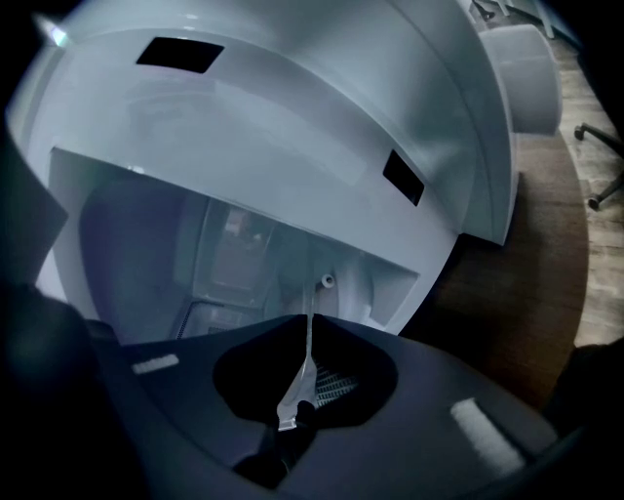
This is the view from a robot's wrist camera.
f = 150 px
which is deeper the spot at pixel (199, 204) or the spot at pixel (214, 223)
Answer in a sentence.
Comparing the spot at pixel (214, 223) and the spot at pixel (199, 204), the more distant object is the spot at pixel (214, 223).
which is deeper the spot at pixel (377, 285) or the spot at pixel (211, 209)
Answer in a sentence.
Comparing the spot at pixel (211, 209) and the spot at pixel (377, 285), the more distant object is the spot at pixel (211, 209).
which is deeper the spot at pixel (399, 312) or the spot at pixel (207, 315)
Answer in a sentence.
Comparing the spot at pixel (207, 315) and the spot at pixel (399, 312), the more distant object is the spot at pixel (207, 315).
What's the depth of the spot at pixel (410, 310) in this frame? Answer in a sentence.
The spot at pixel (410, 310) appears at a camera distance of 9 cm.
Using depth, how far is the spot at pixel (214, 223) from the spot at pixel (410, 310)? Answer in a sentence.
The 3D distance between the spot at pixel (214, 223) and the spot at pixel (410, 310) comes to 32 cm.
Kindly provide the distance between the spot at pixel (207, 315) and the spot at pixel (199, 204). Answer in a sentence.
The straight-line distance between the spot at pixel (207, 315) and the spot at pixel (199, 204) is 24 cm.
